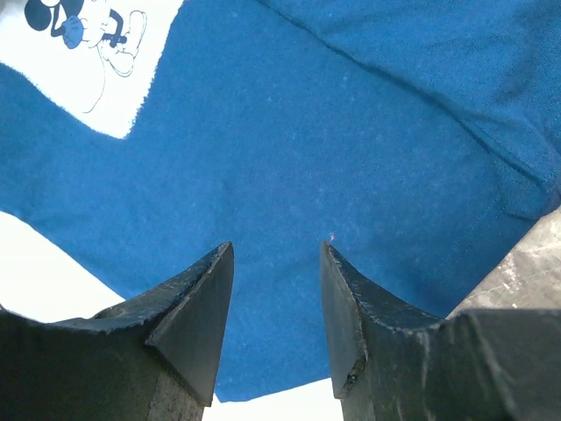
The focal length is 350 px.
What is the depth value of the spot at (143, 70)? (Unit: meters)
0.255 m
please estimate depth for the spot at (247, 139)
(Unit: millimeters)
239 mm
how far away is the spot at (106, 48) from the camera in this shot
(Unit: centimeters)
26.1 cm
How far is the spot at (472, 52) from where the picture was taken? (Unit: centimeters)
17.0 cm
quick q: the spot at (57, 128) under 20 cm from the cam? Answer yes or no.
no
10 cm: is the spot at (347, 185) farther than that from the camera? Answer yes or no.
yes
